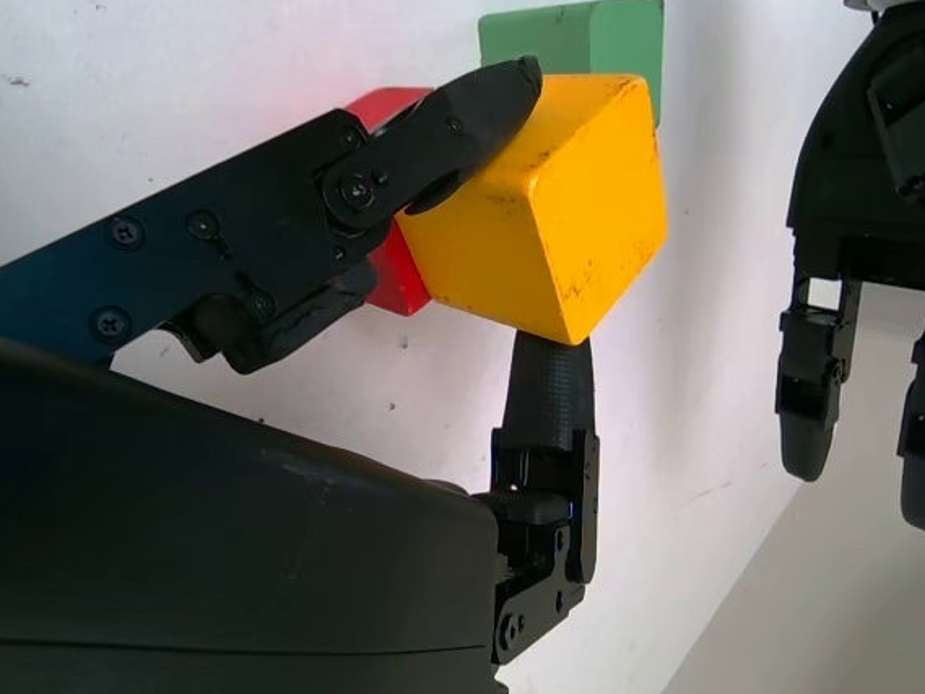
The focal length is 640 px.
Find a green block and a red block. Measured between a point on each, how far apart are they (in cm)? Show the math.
Green block: at (602, 36), depth ≈ 19.0 cm
Red block: at (399, 291), depth ≈ 17.9 cm
Difference in the image plane ≈ 9.8 cm
Depth difference = 19.0 - 17.9 = 1.1 cm
Straight-line distance = √(difference in the image plane² + depth difference²) = √(9.8² + 1.1²) = 9.9 cm
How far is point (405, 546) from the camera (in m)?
0.079
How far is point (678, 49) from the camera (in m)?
0.318
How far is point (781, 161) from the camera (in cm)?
43.6
